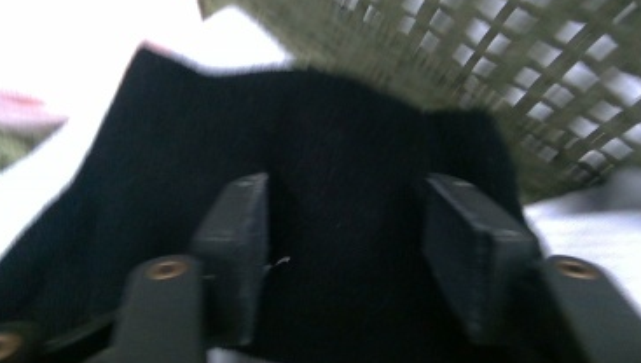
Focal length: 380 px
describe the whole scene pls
Two dark gripper fingers with brass-colored fasteners reach in from the bottom, on either side of a black item that looks like cloth. Behind it at the upper right is an olive-gray surface with rows of holes, like the side of a basket. There are bright white areas at the left and right, a bit of pink at the left edge, and the whole shot is blurry.

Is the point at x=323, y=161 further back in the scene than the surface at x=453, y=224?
yes

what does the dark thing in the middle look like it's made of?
It looks like soft fabric.

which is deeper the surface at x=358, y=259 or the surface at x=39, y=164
surface at x=39, y=164

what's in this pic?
A blurry close-up of a dark item between two gripper fingers, with a lattice-patterned surface behind it.

